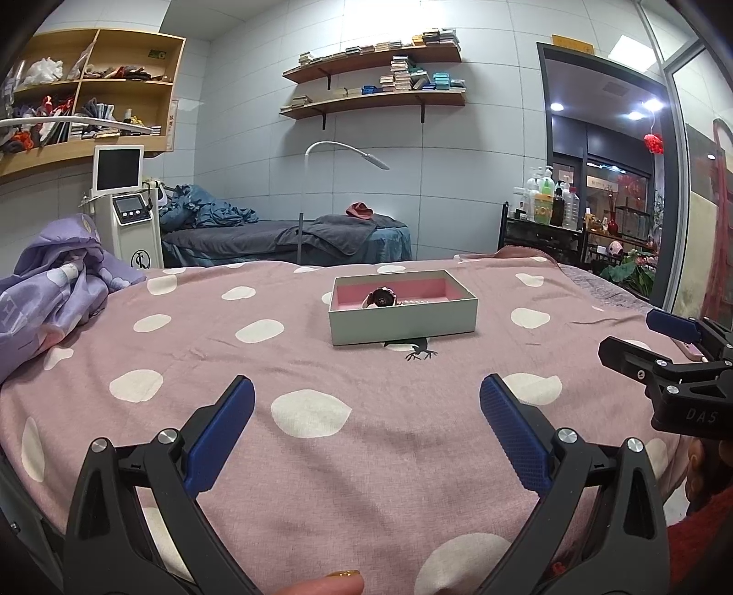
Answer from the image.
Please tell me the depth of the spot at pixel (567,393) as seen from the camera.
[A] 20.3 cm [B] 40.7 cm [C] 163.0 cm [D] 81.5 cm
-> A
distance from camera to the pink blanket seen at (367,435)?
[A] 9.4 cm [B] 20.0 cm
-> B
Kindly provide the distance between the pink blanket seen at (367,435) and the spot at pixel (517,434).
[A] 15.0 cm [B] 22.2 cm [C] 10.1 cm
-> A
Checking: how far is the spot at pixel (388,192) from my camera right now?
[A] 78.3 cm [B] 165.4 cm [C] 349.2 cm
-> B
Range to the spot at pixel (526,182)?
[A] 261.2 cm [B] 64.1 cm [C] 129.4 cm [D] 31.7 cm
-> C
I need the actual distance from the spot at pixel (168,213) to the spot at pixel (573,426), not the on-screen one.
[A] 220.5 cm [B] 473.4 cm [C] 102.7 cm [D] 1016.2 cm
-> A
